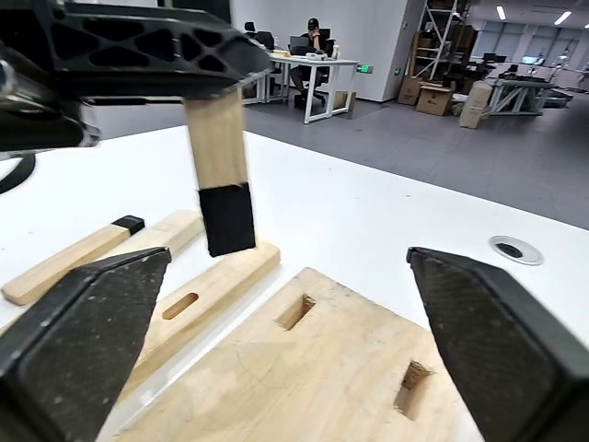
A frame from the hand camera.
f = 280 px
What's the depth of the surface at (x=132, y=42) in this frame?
8.0 cm.
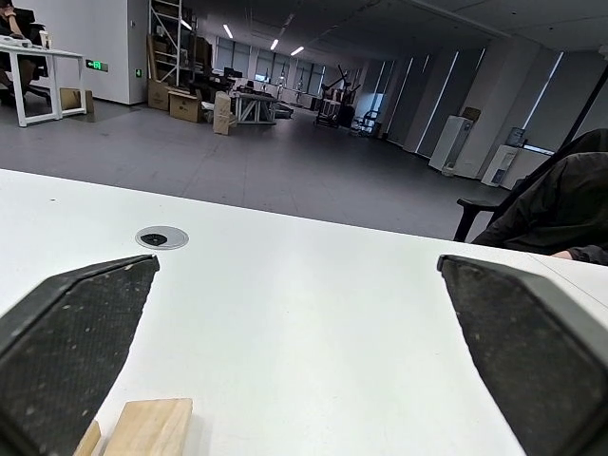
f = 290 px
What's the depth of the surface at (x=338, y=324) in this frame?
27.7 cm.
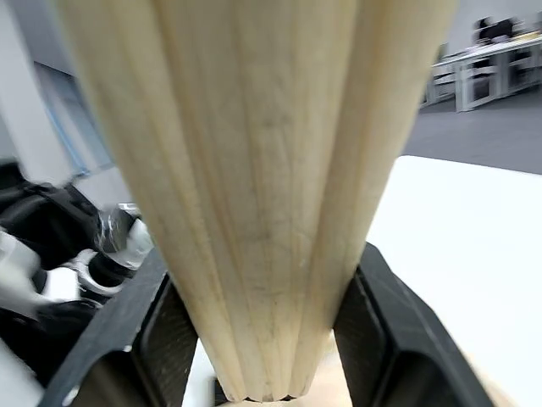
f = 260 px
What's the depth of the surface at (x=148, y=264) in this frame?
6.8 cm.
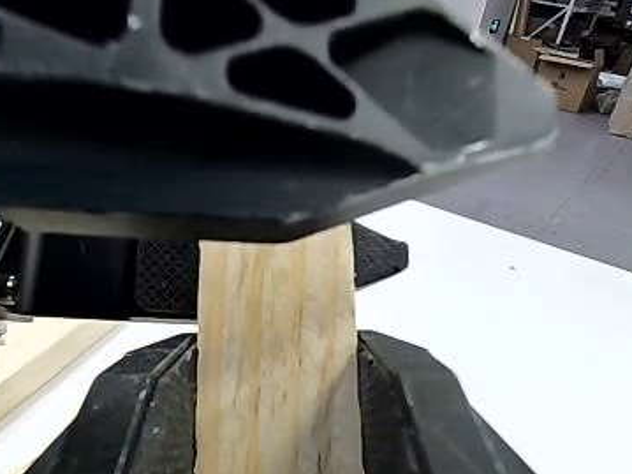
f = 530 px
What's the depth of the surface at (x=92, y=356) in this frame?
31.1 cm.
